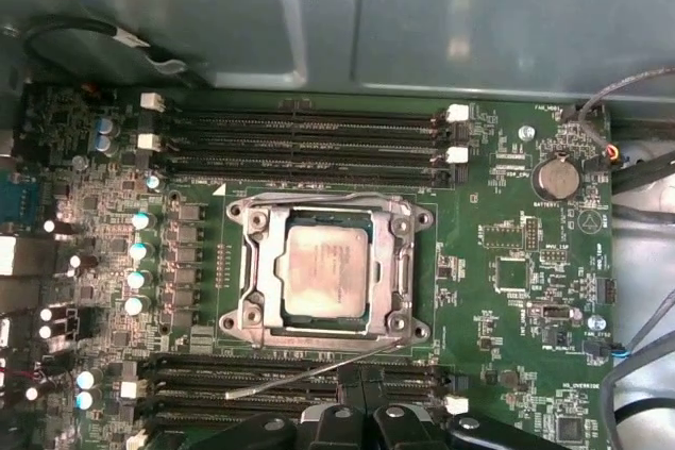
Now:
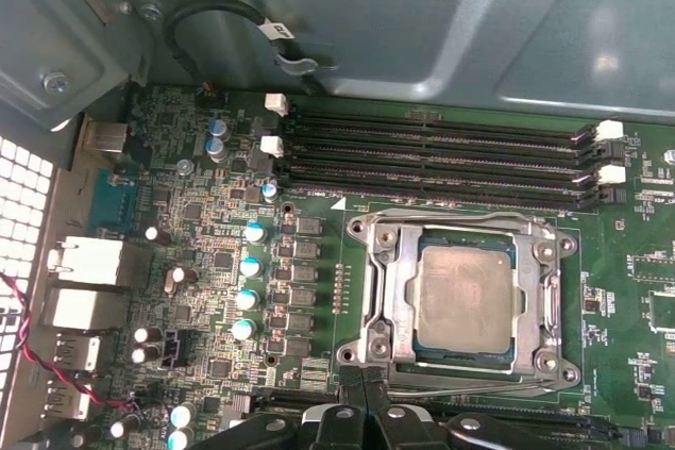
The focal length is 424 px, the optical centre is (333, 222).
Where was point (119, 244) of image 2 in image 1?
[12, 240]
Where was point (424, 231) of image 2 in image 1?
[292, 212]
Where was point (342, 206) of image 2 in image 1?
[223, 192]
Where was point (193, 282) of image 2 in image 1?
[94, 266]
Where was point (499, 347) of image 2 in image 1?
[355, 311]
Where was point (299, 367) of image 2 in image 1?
[188, 334]
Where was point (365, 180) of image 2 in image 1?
[241, 168]
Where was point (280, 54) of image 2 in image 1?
[147, 57]
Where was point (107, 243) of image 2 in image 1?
[2, 239]
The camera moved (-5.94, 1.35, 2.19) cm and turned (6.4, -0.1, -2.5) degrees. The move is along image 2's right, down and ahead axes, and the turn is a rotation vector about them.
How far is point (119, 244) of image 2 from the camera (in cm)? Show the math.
Same point in image 1: (12, 240)
Lens distortion: small
Corrected for the turn = (12, 240) rotated by (-6.4, 0.1, 2.5) degrees = (9, 274)
Shift in x = 9 - 119 = -110 px
Pixels from centre = 9 - 333 = -324 px
Depth = (focal length * move right - pixels from centre * move ahead) / shift = (424 * (-5.94) - (-324) * 2.19) / (-110) = (-2518.56 - (-709.56)) / (-110) = -1809 / (-110) = 16.4 cm
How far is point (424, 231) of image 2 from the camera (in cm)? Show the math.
Same point in image 1: (292, 212)
Lens distortion: small
Corrected for the turn = (292, 212) rotated by (-6.4, 0.1, 2.5) degrees = (292, 258)
Shift in x = 292 - 424 = -132 px
Pixels from centre = 292 - 333 = -41 px
Depth = (focal length * move right - pixels from centre * move ahead) / shift = (424 * (-5.94) - (-41) * 2.19) / (-132) = (-2518.56 - (-89.79)) / (-132) = -2428.77 / (-132) = 18.4 cm
